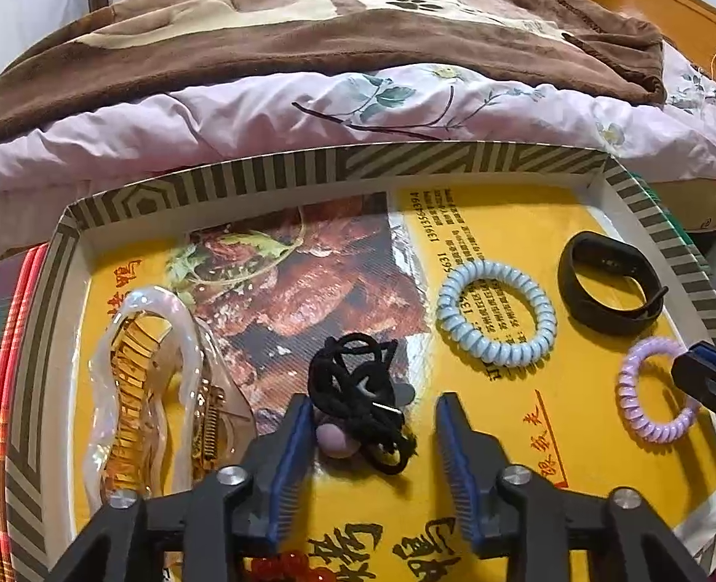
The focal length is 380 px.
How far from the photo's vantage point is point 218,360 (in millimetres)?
116

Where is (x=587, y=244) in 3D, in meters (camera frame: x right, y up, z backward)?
(0.118, 0.025, -0.169)

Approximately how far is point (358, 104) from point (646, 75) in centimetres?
71.4

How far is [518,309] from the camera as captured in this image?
161mm

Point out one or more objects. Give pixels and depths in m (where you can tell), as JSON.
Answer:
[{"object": "blue coil tie", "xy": [496, 310]}, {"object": "lilac bead", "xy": [338, 441], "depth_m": 0.112}, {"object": "purple coil tie", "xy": [654, 390]}, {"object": "black wristband", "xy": [611, 282], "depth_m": 0.175}, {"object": "shallow striped-rim tray", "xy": [357, 167], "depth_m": 0.185}]

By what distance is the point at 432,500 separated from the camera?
0.114 metres

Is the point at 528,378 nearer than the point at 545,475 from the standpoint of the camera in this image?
No

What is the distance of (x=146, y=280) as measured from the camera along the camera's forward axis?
0.165m

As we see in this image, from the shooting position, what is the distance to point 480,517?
0.066 metres

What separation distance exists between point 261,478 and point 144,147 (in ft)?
1.406

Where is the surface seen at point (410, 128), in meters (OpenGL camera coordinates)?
(0.059, 0.188, -0.405)

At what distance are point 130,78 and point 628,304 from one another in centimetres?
59.9

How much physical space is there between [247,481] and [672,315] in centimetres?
22.9

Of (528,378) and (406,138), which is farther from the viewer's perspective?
(406,138)

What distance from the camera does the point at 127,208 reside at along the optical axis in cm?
16.5

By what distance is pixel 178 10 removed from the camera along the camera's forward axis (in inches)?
21.22

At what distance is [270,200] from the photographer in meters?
0.187

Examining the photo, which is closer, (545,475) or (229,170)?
(545,475)
